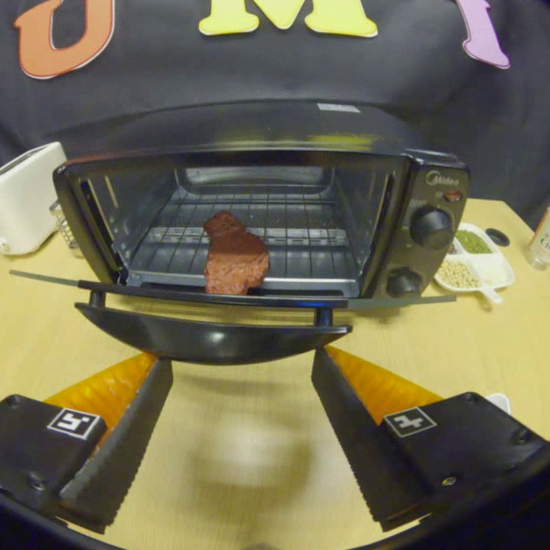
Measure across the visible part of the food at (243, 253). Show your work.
Actual size ≈ 5.8 cm
Opposite edges: (208, 253), (268, 253)
Apparent size = 268 − 208 = 60 px
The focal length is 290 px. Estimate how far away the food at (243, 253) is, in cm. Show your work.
Depth = focal length × actual size ÷ apparent size = 290 × 5.8 ÷ 60 = 28.0 cm
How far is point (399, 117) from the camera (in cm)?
47.0
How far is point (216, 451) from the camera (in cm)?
16.5
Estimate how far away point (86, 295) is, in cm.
33.2
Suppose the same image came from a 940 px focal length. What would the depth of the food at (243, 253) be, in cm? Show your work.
Depth = focal length × actual size ÷ apparent size = 940 × 5.8 ÷ 60 = 90.9 cm
